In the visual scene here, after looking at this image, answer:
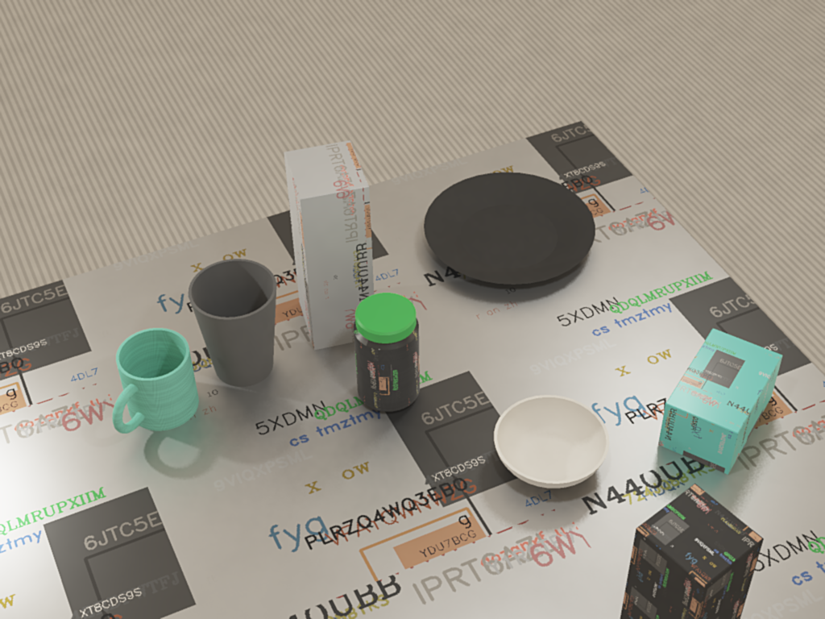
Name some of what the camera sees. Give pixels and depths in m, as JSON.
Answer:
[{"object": "box", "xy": [330, 238], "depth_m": 1.305}]

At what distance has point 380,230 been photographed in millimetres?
1547

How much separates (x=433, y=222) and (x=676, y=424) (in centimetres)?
40.6

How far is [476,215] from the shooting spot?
1.557 m

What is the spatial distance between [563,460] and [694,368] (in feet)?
0.521

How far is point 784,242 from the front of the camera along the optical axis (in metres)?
2.916

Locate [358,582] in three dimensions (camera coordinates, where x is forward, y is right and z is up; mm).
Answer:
(1197, -49, -249)

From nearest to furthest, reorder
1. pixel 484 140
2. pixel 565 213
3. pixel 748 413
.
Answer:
1. pixel 748 413
2. pixel 565 213
3. pixel 484 140

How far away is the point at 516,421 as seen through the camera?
130.9 centimetres

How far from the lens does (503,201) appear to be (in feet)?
5.159

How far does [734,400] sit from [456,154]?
1.961 metres

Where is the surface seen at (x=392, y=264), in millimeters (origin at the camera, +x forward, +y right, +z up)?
(1504, -23, 51)

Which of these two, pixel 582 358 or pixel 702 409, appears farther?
pixel 582 358

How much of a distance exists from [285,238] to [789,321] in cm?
152.6

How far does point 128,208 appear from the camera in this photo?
303.1cm

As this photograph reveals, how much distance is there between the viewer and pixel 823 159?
3126mm

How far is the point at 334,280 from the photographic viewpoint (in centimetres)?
134.6

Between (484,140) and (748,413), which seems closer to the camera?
(748,413)
